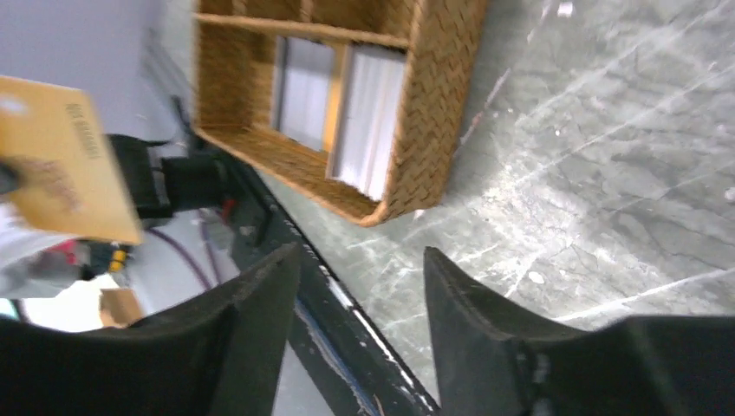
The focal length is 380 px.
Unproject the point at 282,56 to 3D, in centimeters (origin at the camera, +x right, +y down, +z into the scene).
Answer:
(-8.3, -13.5, 34.0)

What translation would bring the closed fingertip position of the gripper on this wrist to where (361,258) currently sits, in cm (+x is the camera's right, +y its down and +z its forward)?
(-0.5, 2.5, 16.7)

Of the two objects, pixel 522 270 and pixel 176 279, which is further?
pixel 176 279

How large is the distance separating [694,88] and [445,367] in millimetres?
159

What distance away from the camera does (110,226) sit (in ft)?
0.58

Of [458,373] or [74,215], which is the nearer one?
[458,373]

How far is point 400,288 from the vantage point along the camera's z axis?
290 millimetres

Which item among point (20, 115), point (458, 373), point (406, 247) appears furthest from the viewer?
point (406, 247)

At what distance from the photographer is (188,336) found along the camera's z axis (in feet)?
0.21

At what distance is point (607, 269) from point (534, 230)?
0.04m

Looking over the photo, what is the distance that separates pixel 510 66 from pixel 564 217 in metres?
0.09

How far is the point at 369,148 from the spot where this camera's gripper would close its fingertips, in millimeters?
90

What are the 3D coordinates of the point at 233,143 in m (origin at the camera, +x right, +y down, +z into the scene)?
(-0.127, -0.057, 0.339)

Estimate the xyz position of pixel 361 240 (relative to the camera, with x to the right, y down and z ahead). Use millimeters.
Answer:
(-10, 28, 313)

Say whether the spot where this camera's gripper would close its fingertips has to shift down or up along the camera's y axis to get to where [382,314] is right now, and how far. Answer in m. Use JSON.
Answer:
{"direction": "down", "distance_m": 0.070}

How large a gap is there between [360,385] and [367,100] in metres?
0.25

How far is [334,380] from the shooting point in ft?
1.19

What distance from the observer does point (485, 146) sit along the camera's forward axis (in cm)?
22.6

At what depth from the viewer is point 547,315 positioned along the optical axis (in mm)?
216

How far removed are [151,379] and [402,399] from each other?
0.29m

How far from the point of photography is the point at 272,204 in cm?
39.4

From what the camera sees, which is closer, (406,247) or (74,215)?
(74,215)

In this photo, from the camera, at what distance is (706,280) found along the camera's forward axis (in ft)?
0.54

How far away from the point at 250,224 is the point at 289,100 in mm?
151

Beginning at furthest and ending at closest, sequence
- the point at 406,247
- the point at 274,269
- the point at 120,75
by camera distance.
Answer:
the point at 120,75 > the point at 406,247 > the point at 274,269

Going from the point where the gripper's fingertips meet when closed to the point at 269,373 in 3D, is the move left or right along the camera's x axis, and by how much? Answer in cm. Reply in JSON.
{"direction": "left", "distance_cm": 2.5}

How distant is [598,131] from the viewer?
0.18 m
